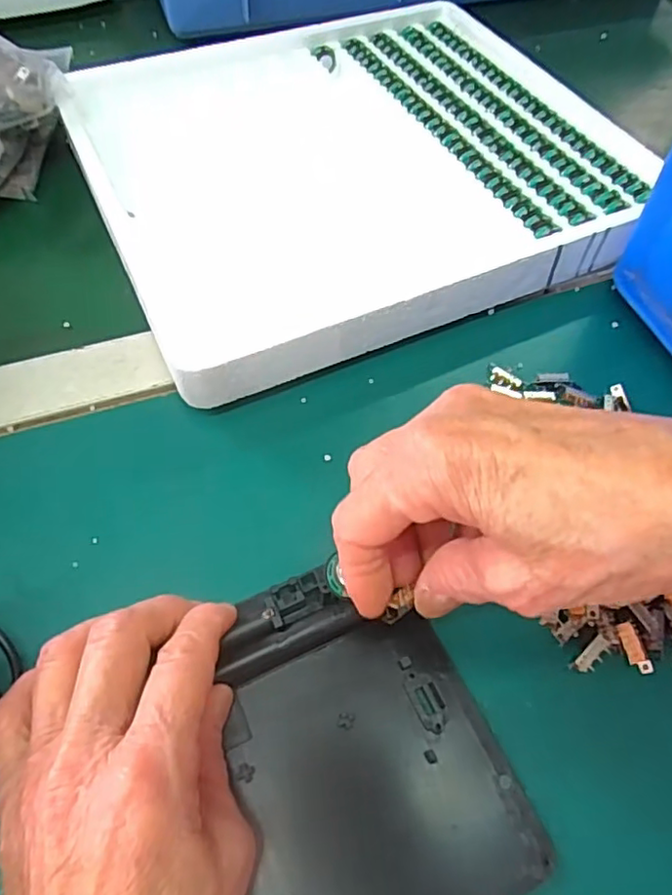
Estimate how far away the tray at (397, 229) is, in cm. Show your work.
Opposite edges: (152, 336), (658, 156)
Actual span ≈ 34.0 cm
Span in pixels = √((658 - 152)² + (336 - 156)²) = 537 px
Focal length ≈ 620 px
Distance = focal length · actual span / span in pixels = 620 · 34.0 / 537 = 39.3 cm
